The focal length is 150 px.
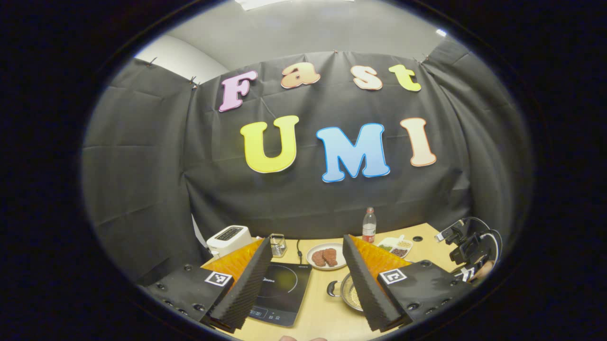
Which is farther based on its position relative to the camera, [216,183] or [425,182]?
[216,183]

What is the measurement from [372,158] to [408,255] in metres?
0.582

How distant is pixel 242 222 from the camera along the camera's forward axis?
0.884 meters

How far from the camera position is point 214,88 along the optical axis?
85.7 cm

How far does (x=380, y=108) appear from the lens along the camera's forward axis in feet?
2.323

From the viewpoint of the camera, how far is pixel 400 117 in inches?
27.24

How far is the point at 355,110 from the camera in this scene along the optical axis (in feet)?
2.406

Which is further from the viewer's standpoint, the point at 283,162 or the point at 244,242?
the point at 283,162

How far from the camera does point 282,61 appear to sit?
0.797 m

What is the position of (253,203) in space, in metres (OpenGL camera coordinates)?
(-0.292, -0.213, -0.859)

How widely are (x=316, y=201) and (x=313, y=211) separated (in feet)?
0.246

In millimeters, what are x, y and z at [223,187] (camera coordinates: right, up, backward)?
(-508, -107, -877)

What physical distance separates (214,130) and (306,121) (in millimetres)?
628

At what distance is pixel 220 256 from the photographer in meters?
0.485

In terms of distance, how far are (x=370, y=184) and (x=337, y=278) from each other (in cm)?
54.6

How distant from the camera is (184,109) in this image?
84.7cm

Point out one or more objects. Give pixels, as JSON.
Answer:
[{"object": "pot", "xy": [350, 293]}, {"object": "cooktop", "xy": [279, 288]}]
